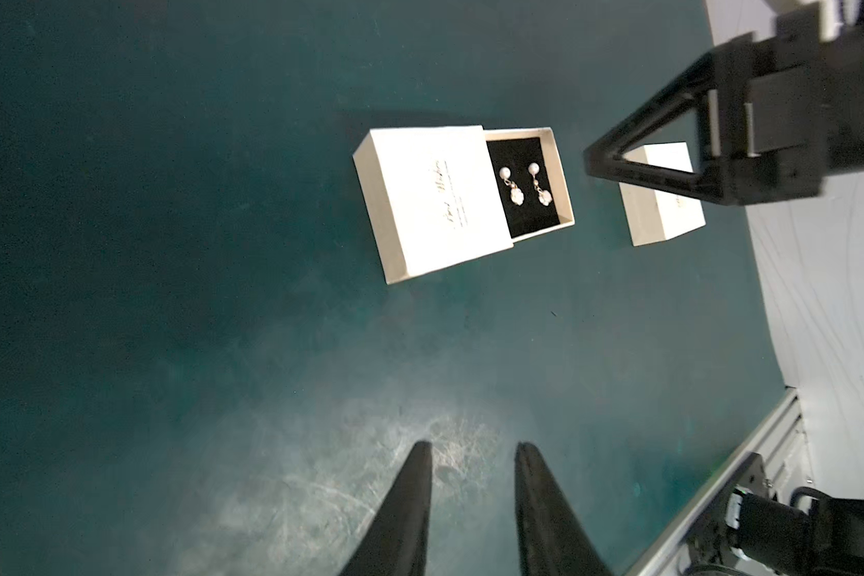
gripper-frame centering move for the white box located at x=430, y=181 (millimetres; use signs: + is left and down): 26, -40
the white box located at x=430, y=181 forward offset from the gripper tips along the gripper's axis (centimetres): 13.7
